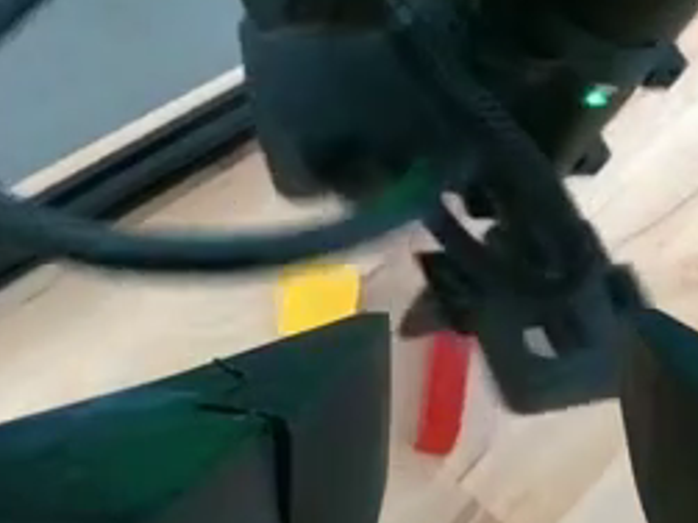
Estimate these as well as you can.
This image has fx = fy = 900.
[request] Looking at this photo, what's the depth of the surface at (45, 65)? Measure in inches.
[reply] Looks like 66.2 inches.
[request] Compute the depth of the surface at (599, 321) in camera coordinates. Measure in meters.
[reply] 0.225 meters or so.
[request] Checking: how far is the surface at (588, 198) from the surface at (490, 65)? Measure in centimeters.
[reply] Close to 24.5 centimeters.
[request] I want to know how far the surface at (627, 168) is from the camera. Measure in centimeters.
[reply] Maybe 46.7 centimeters.
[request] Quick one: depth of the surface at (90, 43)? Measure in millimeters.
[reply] The camera is 1729 millimeters from the surface at (90, 43).
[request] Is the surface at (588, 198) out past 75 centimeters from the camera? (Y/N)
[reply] N
